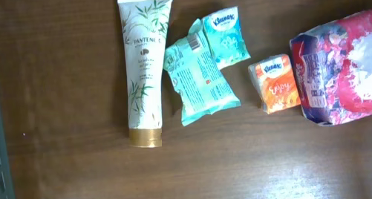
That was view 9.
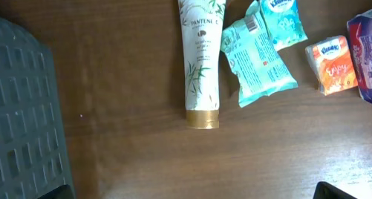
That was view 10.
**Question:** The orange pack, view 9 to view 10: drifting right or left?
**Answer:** Right

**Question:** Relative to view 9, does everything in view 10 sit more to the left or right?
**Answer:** Right

